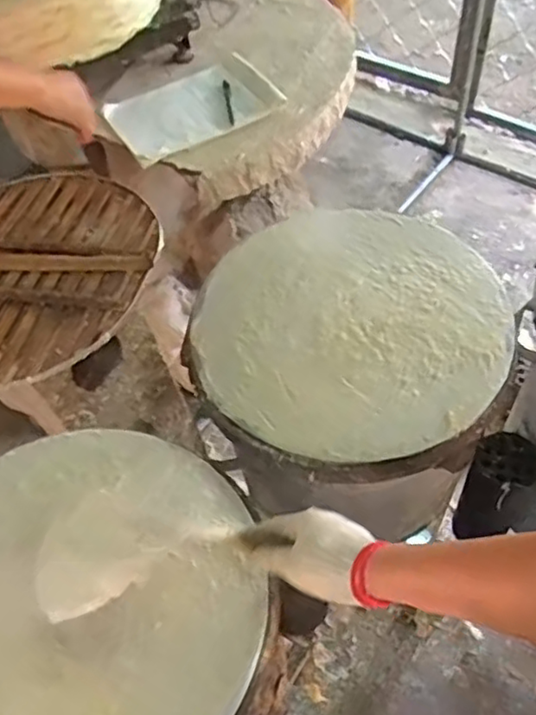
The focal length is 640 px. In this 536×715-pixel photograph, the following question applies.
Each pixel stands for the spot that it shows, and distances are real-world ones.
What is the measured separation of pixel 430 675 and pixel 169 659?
904 millimetres

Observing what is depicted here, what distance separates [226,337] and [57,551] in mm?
307

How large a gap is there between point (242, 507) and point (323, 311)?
26.3 cm

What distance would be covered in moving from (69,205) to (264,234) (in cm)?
31.2

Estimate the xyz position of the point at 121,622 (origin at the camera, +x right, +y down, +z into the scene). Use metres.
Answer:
(-0.138, 0.253, 0.606)

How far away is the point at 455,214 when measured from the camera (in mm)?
2202

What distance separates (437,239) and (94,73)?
2.540 ft

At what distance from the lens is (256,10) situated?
4.927ft

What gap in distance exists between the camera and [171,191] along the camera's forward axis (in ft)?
4.94

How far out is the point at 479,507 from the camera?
41.80 inches

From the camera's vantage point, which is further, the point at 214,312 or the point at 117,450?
the point at 214,312

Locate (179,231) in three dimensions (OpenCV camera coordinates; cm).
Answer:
(-20.0, -28.8, 155.1)

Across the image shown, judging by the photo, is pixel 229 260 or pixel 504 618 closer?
pixel 504 618

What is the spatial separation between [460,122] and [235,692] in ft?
8.12

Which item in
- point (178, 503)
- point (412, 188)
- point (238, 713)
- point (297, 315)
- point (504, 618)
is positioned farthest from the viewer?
point (412, 188)

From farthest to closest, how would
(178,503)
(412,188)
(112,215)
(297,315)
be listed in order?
(412,188)
(112,215)
(297,315)
(178,503)

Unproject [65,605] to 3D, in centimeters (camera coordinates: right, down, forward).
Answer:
(-19.2, 23.8, 61.5)

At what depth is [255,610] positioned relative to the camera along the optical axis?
61.5 cm

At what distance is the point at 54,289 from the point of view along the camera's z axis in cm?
90.8

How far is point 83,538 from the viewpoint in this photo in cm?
65.1

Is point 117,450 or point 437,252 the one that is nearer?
point 117,450

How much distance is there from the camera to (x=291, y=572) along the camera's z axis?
0.56 metres

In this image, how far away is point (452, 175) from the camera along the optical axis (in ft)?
7.42
